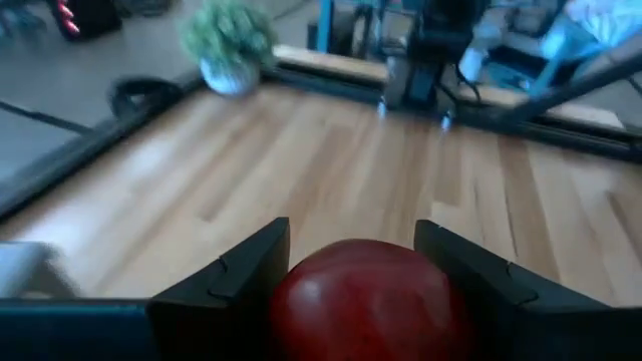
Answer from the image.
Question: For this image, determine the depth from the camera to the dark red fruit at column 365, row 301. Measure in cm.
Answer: 7.0 centimetres

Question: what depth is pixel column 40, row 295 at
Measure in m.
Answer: 0.156 metres

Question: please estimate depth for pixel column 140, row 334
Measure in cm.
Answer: 3.5 centimetres

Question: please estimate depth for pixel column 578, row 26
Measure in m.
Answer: 1.407 metres

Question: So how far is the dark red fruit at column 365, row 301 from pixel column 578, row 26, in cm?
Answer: 187.7 centimetres

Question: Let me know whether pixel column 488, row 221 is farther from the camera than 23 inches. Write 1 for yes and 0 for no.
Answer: 0

